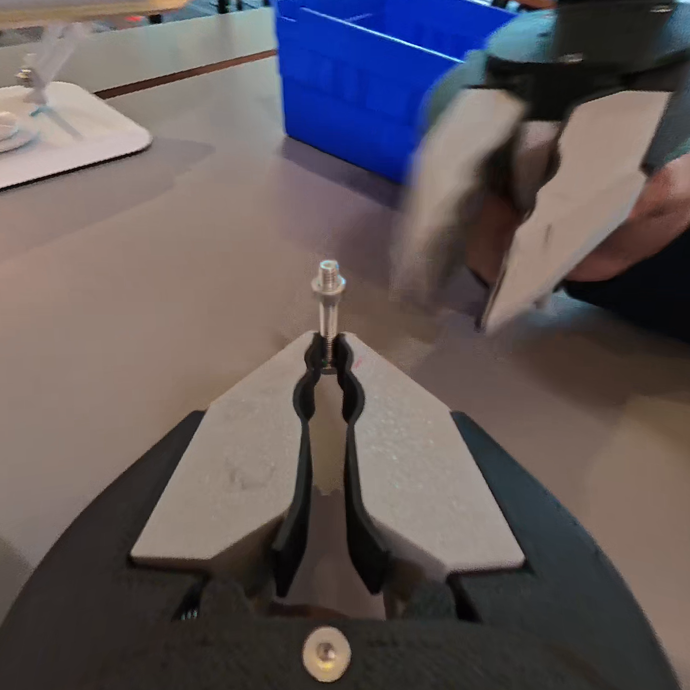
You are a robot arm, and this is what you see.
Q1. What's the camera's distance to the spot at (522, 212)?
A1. Roughly 7.2 in.

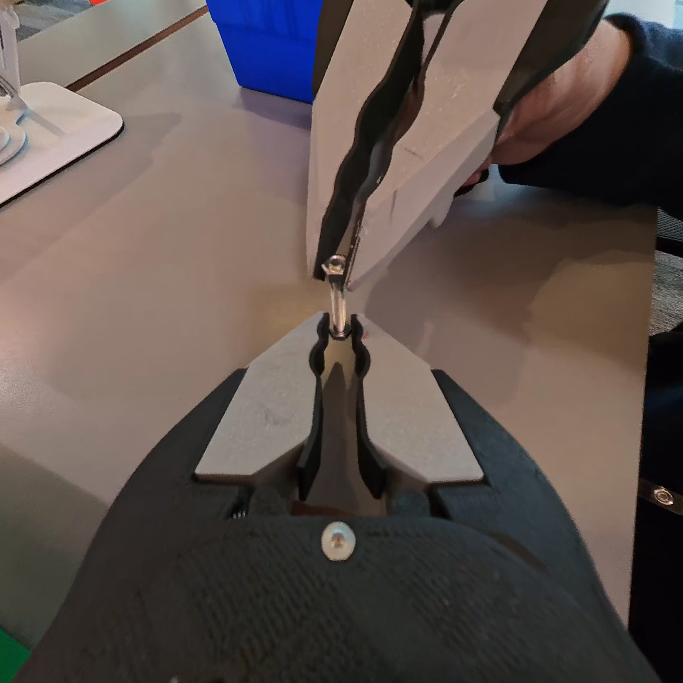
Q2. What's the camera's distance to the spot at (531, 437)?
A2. Roughly 6.1 in.

